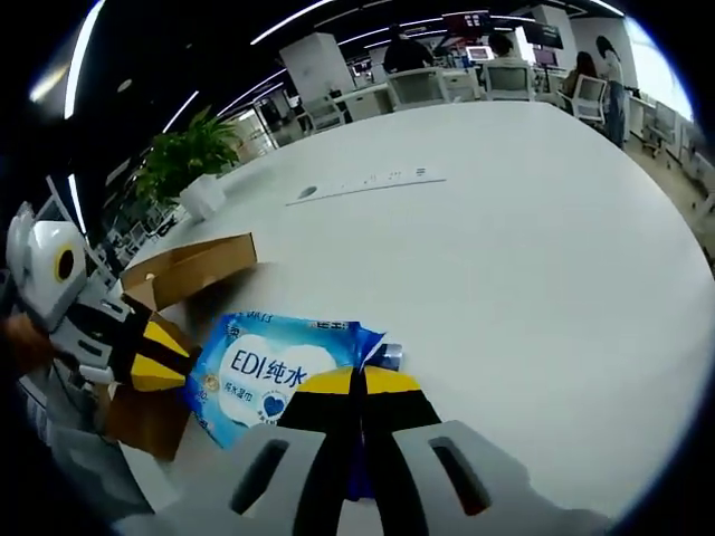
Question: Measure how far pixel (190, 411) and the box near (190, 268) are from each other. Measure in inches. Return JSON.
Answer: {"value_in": 6.4}

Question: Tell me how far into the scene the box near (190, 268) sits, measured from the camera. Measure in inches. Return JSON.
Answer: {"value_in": 7.7}

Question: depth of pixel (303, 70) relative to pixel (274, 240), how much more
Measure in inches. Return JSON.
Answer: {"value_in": 139.4}

